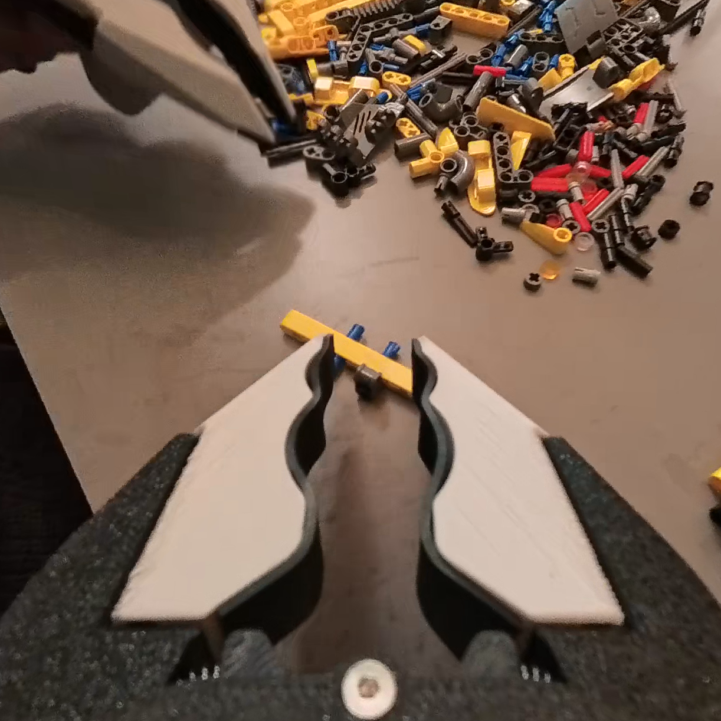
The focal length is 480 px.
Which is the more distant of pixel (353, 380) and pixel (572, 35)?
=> pixel (572, 35)
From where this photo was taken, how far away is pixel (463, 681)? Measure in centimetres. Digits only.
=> 5.1
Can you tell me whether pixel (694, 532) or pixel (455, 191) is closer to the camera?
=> pixel (694, 532)
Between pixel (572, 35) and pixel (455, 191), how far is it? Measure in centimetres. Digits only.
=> 11.3
